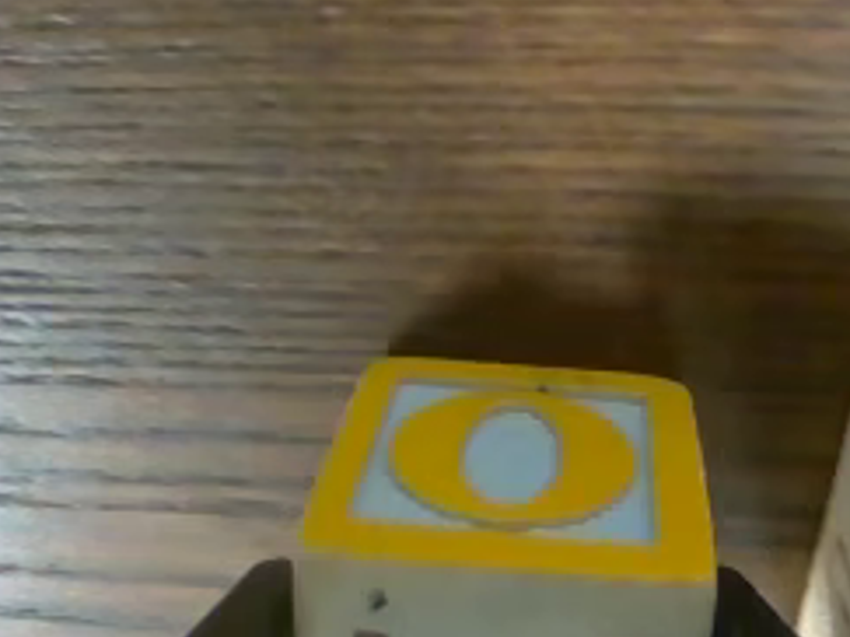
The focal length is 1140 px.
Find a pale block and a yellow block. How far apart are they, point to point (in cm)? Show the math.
Pale block: pixel (505, 565), depth ≈ 7.7 cm
Yellow block: pixel (613, 519), depth ≈ 8.2 cm
Offset in the image plane ≈ 0.8 cm
Depth offset = 8.2 - 7.7 = 0.5 cm
Distance = sqrt(offset in the image plane^2 + depth offset^2) = sqrt(0.8^2 + 0.5^2) = 0.9 cm
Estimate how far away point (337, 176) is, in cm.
10.2
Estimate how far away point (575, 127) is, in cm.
9.9
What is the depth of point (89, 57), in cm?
10.0
